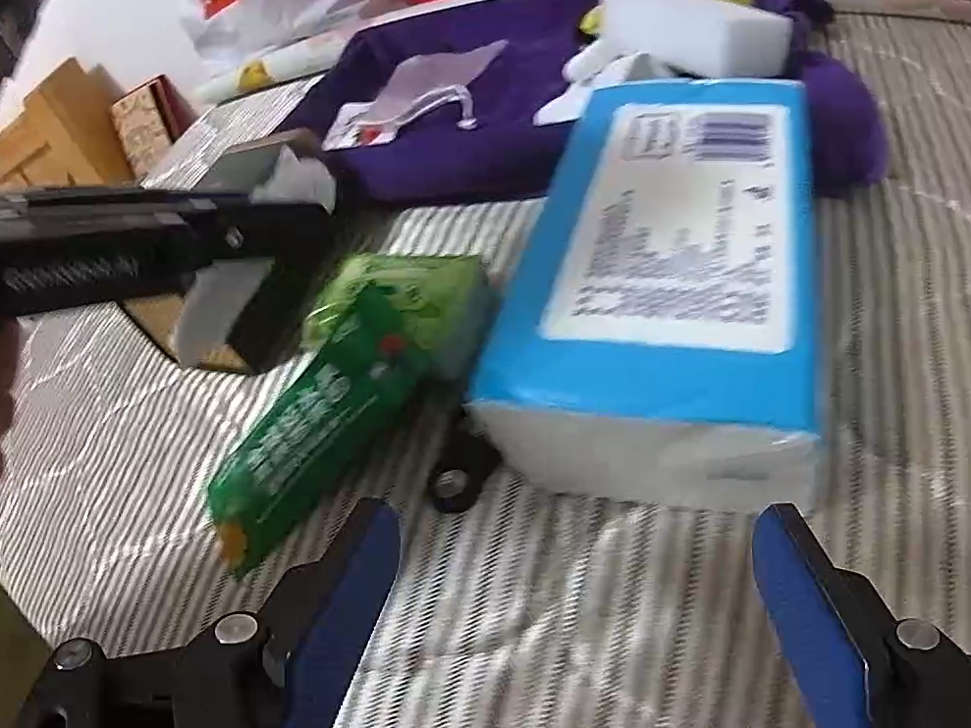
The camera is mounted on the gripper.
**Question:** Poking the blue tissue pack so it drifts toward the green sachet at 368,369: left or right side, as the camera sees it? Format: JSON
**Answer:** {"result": "right"}

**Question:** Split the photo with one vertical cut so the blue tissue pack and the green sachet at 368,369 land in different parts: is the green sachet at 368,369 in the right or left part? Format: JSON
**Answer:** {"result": "left"}

